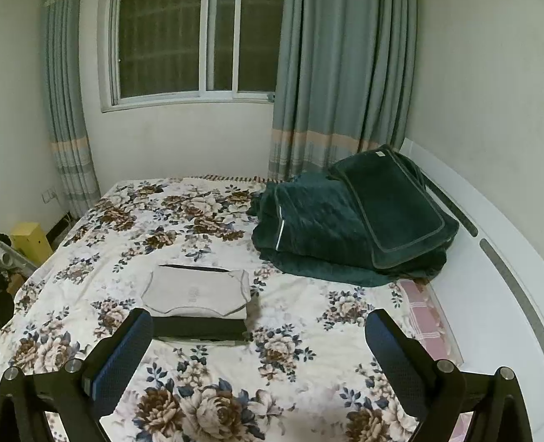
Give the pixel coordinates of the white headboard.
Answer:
[510, 287]

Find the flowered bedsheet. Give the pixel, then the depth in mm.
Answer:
[302,371], 702 mm

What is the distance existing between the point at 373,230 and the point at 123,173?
2038mm

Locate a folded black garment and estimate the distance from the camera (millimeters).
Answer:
(200, 328), 689 millimeters

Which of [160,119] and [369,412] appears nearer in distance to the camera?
[369,412]

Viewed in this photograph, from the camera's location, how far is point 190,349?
2.362 ft

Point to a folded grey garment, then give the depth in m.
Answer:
[198, 291], 0.727 m

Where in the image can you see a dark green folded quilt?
[352,221]

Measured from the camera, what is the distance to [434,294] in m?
1.01

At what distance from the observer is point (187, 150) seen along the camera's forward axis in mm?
1866

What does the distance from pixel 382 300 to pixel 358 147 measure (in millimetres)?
1112

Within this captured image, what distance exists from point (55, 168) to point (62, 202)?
0.38m

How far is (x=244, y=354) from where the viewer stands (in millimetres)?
734

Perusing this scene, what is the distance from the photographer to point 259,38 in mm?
1505

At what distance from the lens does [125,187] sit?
1594 millimetres

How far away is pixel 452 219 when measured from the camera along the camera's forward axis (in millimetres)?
910

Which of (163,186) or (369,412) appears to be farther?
(163,186)

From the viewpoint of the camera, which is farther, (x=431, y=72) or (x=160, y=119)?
(x=160, y=119)

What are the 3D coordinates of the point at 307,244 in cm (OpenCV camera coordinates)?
(14.4, 9.2, 103.2)

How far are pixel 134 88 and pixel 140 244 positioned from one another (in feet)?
5.01

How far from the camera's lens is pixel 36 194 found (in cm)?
158.8

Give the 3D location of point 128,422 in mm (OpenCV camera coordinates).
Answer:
(-393, 555, 468)
